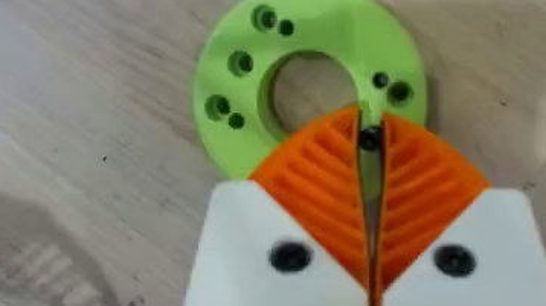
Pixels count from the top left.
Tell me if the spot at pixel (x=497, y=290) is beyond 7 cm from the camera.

yes

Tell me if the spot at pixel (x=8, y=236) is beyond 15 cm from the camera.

yes

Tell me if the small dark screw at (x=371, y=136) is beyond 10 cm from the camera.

yes

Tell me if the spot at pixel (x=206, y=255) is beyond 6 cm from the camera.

yes

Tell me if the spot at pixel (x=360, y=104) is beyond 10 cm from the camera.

yes

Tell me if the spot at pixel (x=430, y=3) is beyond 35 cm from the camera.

no

